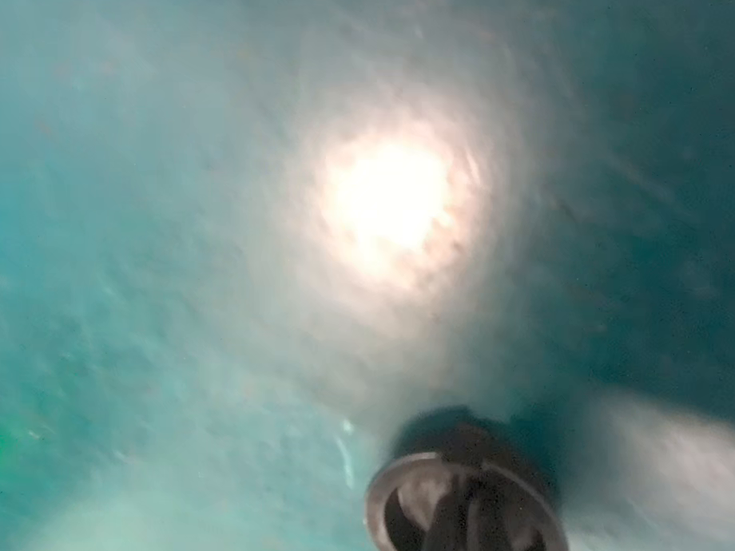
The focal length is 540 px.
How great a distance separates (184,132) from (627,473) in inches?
3.47

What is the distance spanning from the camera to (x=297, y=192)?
8.6cm

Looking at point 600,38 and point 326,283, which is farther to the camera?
point 326,283

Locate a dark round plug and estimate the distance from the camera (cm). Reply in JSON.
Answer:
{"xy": [530, 493], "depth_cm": 8.8}

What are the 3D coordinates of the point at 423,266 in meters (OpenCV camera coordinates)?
(0.009, -0.002, 0.083)

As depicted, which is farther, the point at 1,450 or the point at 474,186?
the point at 1,450

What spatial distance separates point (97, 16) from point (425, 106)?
52 mm

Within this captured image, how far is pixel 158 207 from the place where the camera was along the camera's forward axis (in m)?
0.10

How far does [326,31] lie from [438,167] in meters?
0.02

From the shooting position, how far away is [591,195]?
0.223 ft

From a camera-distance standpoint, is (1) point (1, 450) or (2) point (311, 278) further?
(1) point (1, 450)

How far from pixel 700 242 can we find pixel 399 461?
5.8cm

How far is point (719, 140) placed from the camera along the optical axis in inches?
2.32

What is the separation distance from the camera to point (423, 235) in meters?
0.08

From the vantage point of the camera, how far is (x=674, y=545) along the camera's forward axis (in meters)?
0.09

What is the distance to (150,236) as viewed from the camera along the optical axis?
4.01 inches

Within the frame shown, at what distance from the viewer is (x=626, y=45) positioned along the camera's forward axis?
59 millimetres

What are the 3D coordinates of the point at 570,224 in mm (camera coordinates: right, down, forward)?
(28, -7, 71)
